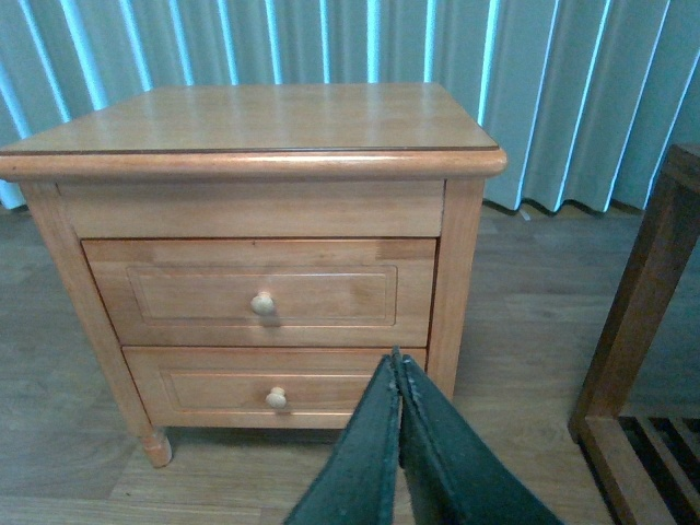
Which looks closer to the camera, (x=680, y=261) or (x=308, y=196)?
(x=308, y=196)

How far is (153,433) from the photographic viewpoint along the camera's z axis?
62.9 centimetres

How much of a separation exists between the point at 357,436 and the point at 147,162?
0.396 meters

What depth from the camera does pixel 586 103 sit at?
120.5cm

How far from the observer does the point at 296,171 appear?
0.395 metres

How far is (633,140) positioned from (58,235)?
1426 millimetres

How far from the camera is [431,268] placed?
458mm

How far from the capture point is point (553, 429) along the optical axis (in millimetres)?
703

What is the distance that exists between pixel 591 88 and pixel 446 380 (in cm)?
105.0

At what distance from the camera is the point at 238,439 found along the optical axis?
715 millimetres

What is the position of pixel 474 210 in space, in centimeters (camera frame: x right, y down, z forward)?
(11.9, -5.6, 42.1)

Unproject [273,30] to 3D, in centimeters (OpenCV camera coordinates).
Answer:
(-21.0, -64.8, 117.6)

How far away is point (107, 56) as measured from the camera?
120.6 cm

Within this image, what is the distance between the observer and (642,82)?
1.126 meters

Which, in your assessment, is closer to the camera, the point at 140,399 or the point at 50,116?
the point at 140,399

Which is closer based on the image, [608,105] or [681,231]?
[681,231]

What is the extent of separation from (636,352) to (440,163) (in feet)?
1.406

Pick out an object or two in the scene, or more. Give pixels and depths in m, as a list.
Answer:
- drawer (264,291): 0.480 m
